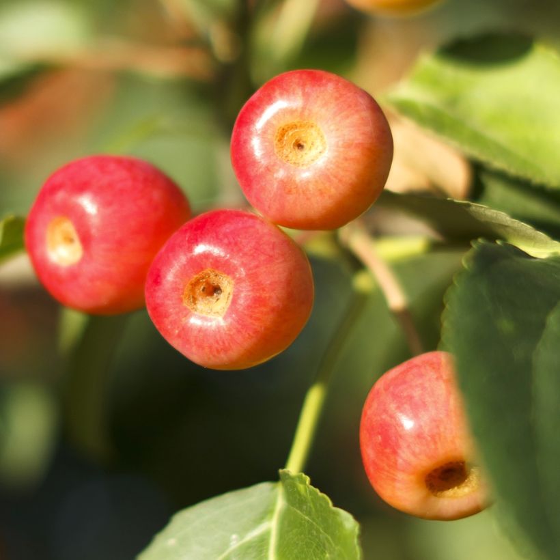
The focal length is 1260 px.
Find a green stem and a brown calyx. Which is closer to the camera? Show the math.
Green stem: pixel (322, 386), depth ~ 16.2 cm
Brown calyx: pixel (453, 479), depth ~ 13.8 cm
Compare the depths: 13.8 < 16.2
Closer to the camera: brown calyx
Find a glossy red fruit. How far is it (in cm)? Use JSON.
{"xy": [421, 442], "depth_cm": 13.3}
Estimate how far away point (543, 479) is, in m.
0.12
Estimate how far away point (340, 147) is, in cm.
13.5
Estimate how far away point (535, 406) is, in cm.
11.9
